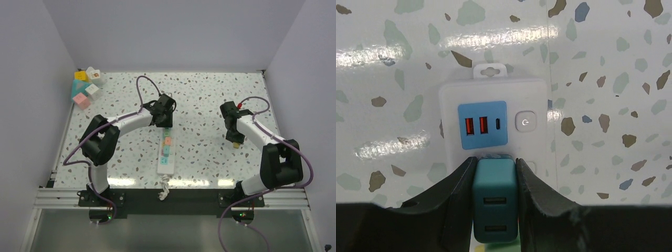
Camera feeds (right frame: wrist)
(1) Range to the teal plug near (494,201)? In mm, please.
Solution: about 111 mm
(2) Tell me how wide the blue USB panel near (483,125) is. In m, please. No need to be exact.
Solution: about 0.03 m
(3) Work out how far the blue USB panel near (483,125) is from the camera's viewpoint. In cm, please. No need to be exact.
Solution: about 14 cm
